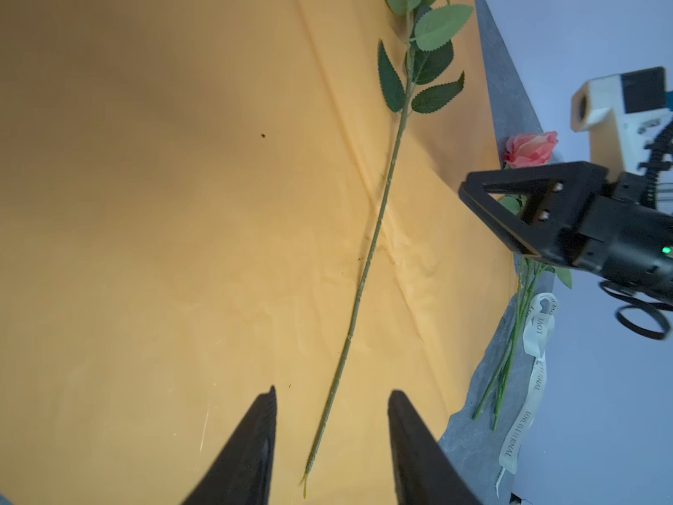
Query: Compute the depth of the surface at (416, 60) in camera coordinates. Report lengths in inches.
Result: The depth is 10.3 inches.
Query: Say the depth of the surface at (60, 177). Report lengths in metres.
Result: It's about 0.131 metres away.
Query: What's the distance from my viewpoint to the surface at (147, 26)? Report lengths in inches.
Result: Roughly 5.8 inches from the viewpoint.
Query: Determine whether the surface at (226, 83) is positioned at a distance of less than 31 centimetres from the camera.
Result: Yes
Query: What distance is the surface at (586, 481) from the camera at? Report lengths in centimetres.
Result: Looks like 63.9 centimetres.
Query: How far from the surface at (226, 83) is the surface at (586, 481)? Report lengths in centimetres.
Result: Just about 94.7 centimetres.
